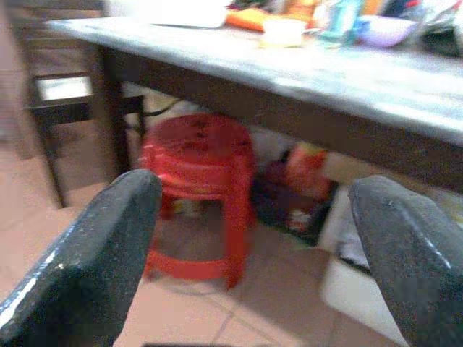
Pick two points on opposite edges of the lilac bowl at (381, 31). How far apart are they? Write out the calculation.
Physical size ≈ 12.4 cm
Opposite edges: (359, 29), (408, 34)
Size in the image = √((408 − 359)² + (34 − 29)²) = 49 px
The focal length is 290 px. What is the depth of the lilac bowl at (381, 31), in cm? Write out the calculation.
Depth = focal length × physical size / size in the image = 290 × 12.4 / 49 = 73.4 cm
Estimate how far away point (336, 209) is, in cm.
98.6
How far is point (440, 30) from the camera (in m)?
0.774
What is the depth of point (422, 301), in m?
0.066
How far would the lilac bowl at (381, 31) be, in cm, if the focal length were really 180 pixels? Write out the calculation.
Depth = focal length × physical size / size in the image = 180 × 12.4 / 49 = 45.6 cm
